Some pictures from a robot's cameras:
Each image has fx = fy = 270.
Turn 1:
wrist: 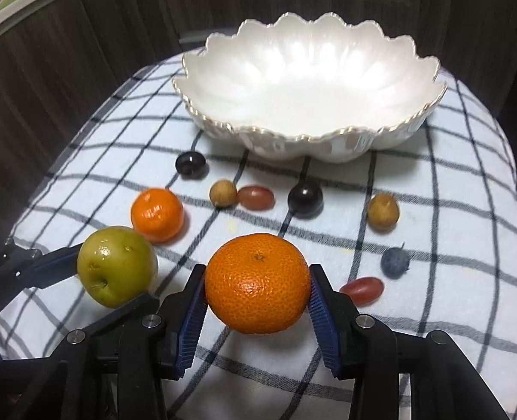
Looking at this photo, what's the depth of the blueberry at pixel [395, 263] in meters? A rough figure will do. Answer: 0.16 m or so.
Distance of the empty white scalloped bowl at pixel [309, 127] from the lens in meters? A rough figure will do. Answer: Approximately 0.25 m.
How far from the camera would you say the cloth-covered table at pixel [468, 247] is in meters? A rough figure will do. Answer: Depth: 0.16 m.
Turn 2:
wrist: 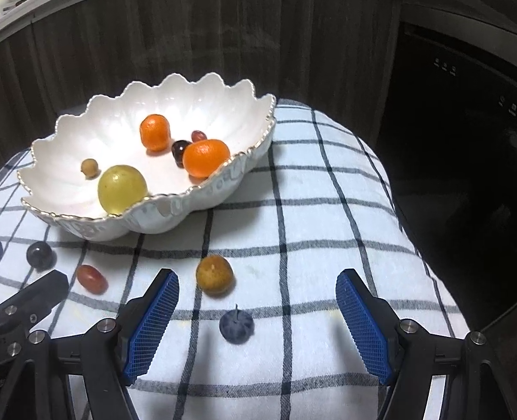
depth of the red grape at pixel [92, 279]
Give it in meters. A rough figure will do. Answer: Roughly 0.17 m.
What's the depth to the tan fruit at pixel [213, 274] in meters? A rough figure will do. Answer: The tan fruit at pixel [213, 274] sits about 0.17 m away.
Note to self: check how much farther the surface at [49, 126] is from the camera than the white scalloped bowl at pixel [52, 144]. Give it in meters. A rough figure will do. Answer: 0.38 m more distance.
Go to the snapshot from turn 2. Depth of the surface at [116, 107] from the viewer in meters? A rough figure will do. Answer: 0.32 m.
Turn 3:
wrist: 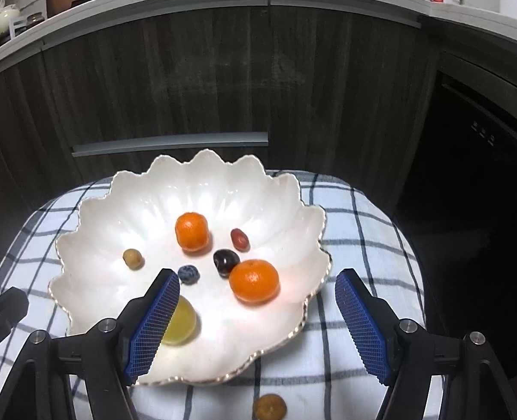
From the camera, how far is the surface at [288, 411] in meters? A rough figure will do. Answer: I'd say 0.17 m.
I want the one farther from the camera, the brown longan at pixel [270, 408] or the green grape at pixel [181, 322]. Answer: It's the green grape.
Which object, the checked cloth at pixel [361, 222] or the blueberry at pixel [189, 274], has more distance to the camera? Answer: The checked cloth is farther.
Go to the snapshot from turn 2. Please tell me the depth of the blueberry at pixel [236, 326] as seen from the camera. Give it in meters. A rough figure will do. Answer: Looks like 0.15 m.
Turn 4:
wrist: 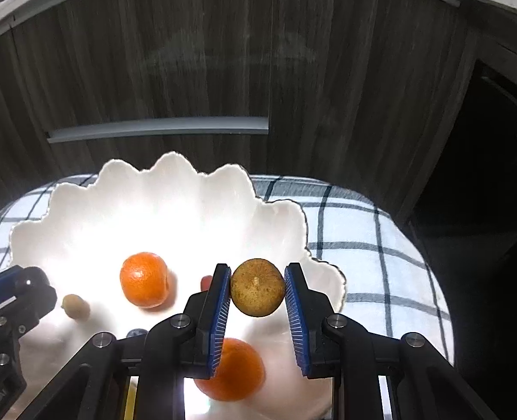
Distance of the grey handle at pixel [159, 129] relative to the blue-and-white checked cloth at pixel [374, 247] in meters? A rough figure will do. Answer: I'd say 0.47 m.
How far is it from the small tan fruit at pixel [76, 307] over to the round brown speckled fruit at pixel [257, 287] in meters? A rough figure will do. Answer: About 0.17 m.
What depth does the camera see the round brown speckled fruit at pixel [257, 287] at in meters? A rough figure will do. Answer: I'd say 0.11 m.
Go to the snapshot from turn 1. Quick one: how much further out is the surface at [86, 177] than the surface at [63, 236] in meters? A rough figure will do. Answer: Just about 0.04 m.
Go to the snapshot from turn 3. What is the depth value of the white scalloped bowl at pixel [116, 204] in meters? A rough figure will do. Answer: Around 0.30 m.
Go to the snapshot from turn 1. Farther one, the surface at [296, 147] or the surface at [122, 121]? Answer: The surface at [122, 121] is the more distant one.
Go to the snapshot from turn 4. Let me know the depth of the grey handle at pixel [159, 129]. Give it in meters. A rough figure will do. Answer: 0.51 m from the camera.
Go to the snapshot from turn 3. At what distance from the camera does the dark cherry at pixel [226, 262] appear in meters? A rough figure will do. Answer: 0.26 m from the camera.
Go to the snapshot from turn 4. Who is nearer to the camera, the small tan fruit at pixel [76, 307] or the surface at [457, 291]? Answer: The nearer one is the small tan fruit at pixel [76, 307].
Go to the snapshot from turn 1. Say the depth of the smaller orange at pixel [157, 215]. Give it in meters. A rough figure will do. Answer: Somewhere near 0.19 m.
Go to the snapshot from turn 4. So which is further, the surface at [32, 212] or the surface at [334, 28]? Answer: the surface at [334, 28]
